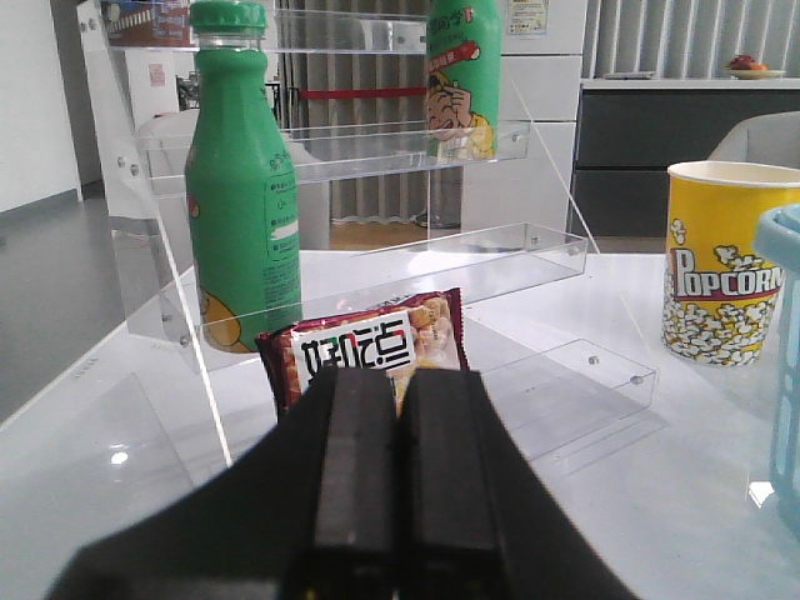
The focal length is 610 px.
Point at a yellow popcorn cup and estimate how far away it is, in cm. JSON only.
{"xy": [728, 263], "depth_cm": 53.8}
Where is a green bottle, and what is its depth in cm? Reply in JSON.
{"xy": [240, 188], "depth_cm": 35.2}
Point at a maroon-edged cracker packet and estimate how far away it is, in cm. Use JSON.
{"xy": [365, 354], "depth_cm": 37.0}
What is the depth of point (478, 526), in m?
0.072
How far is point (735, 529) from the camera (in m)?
0.378
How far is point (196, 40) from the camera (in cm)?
34.3
